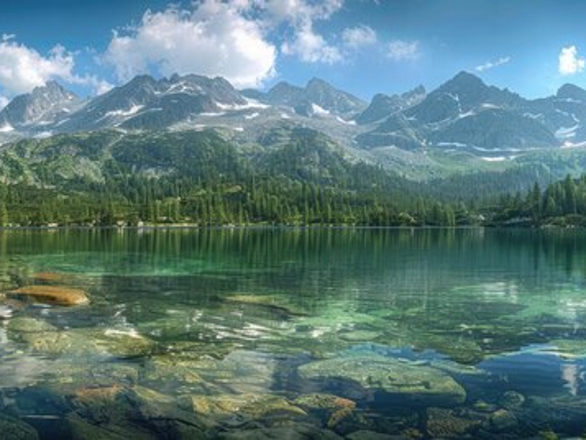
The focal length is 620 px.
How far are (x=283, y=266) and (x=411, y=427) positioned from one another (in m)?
52.4

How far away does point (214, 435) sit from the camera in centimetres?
1402

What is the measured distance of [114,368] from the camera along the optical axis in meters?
20.4

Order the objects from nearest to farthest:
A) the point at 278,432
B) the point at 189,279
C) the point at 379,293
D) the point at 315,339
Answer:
the point at 278,432, the point at 315,339, the point at 379,293, the point at 189,279

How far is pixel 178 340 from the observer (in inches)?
1008

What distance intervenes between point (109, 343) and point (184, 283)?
80.8 ft

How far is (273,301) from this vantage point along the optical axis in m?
38.7

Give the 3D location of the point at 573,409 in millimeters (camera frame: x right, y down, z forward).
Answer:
(7396, 5001, 15841)

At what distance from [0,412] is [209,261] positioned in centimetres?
5805

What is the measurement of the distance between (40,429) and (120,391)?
3094 millimetres

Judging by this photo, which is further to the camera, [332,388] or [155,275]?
[155,275]

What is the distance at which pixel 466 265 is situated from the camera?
7006 centimetres

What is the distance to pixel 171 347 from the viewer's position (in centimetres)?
2415

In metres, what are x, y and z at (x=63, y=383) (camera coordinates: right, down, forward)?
(-6.64, 4.75, 18.50)

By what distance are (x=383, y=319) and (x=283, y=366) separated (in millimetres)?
12125

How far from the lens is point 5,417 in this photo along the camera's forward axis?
608 inches

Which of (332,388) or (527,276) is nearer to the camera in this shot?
(332,388)

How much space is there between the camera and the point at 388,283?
1990 inches

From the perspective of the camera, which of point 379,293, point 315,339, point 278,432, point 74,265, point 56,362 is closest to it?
point 278,432

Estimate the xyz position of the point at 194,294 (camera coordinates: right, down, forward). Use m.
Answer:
(-6.50, 4.98, 41.82)

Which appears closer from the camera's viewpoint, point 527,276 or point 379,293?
point 379,293

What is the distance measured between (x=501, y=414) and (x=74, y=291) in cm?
2988

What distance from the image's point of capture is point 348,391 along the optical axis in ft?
58.2
